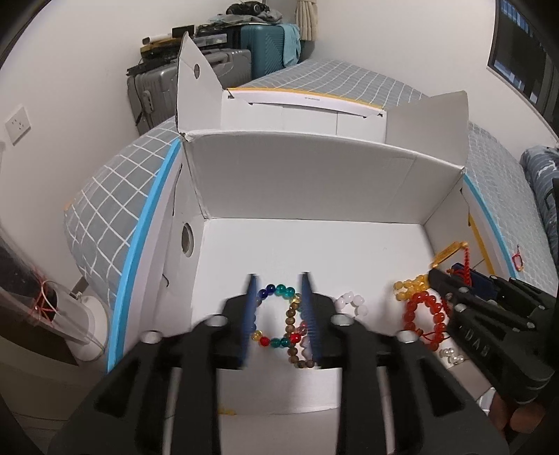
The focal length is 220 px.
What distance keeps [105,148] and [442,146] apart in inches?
38.18

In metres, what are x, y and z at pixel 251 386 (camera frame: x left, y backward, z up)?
(0.024, -0.159, -0.144)

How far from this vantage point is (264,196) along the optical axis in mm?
233

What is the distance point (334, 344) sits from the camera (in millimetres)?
66

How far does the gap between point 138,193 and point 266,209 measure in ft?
0.66

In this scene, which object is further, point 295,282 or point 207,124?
point 207,124

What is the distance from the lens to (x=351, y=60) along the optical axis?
862 mm

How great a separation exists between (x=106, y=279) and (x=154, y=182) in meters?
0.19

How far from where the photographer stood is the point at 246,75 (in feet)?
2.30

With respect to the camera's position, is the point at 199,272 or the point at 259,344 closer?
the point at 259,344

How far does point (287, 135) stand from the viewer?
0.17 metres

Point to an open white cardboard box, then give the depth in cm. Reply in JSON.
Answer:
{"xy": [314, 182], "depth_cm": 21.8}

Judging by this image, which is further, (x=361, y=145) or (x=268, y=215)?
(x=268, y=215)

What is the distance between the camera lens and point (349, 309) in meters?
0.20

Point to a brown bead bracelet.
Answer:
[291,336]

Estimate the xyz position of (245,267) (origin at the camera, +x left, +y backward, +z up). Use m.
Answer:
(0.035, -0.228, -0.040)

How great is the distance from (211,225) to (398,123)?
0.39 metres

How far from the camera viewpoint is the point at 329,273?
0.23 metres

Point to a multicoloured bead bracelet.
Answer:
(276, 315)

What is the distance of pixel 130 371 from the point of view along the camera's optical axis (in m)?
0.05
